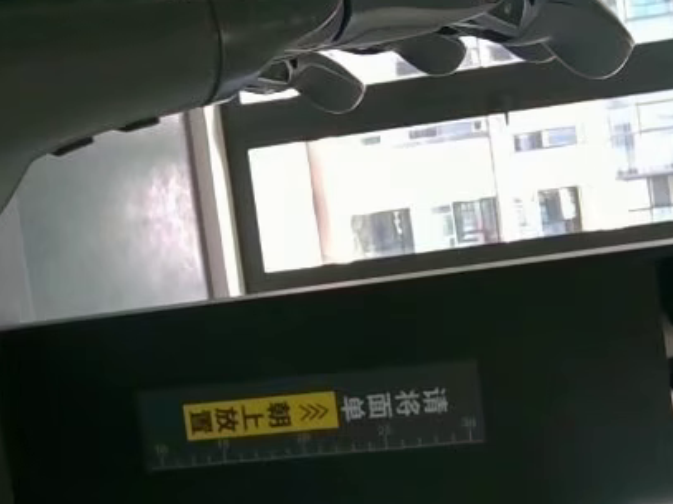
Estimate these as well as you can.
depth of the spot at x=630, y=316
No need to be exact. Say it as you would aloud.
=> Thirty-seven centimetres
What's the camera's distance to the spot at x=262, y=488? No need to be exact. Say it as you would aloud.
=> Forty-three centimetres
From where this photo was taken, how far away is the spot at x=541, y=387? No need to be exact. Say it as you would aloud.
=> Thirty-eight centimetres
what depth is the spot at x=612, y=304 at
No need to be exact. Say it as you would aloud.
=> Thirty-seven centimetres
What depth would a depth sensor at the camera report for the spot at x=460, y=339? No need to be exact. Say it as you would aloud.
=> Thirty-nine centimetres
